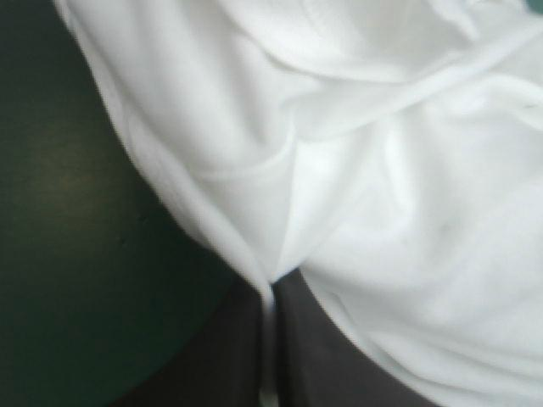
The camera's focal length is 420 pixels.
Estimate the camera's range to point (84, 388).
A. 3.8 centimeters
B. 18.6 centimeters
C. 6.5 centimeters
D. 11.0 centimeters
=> B. 18.6 centimeters
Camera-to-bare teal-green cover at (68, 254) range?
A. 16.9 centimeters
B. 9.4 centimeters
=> A. 16.9 centimeters
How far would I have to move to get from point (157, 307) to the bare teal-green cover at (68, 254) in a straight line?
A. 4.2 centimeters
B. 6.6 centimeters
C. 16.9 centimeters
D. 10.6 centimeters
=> A. 4.2 centimeters
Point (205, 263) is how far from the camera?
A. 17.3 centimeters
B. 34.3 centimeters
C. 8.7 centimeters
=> A. 17.3 centimeters
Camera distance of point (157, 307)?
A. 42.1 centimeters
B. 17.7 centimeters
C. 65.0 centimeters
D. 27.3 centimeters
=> B. 17.7 centimeters
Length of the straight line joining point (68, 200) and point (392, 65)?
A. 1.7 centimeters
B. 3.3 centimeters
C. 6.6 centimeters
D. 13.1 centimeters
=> D. 13.1 centimeters
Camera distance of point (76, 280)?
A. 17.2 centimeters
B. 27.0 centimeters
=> A. 17.2 centimeters
